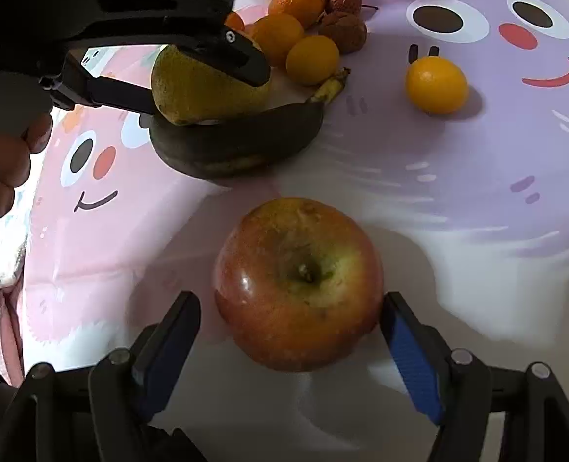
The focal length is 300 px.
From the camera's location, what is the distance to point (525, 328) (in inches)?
3.97

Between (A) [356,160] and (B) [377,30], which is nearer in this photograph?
(A) [356,160]

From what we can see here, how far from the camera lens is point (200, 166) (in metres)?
0.157

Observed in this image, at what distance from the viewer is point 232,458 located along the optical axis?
0.129 m

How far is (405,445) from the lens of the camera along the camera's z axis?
10.5 cm

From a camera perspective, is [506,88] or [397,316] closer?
[397,316]

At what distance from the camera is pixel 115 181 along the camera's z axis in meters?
0.221

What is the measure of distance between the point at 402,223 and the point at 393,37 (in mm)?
139

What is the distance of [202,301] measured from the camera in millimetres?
161

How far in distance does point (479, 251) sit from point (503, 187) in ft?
0.122

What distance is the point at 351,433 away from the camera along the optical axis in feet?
0.379

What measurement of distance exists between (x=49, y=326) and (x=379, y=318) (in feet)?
0.936

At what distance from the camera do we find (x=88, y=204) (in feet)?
0.747

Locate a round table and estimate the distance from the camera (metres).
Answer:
(533, 320), 0.100 metres

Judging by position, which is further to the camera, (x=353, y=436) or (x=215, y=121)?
(x=215, y=121)

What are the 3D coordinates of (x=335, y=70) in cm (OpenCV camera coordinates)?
(3.1, -9.8, 16.3)

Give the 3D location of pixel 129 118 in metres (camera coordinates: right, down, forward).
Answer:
(-0.148, -0.104, 0.243)

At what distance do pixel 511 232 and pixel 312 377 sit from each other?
0.391ft

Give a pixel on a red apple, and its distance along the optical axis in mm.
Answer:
(298, 282), 92 mm

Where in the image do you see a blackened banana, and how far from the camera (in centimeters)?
(235, 143), 15.1 centimeters
